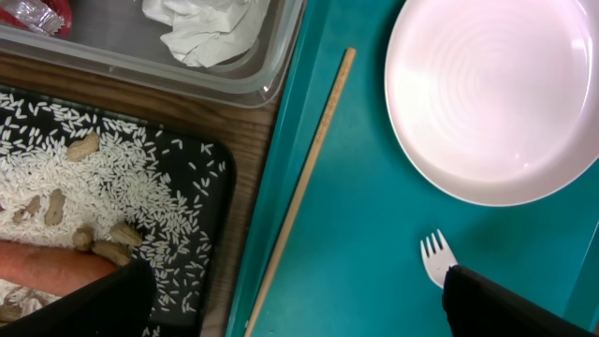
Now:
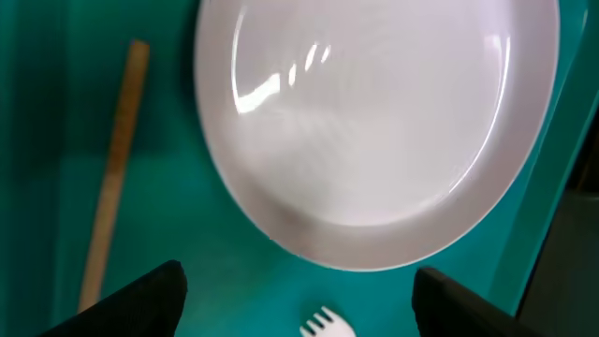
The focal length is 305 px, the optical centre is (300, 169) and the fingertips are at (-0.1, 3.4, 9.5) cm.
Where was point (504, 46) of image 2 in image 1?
[587, 49]
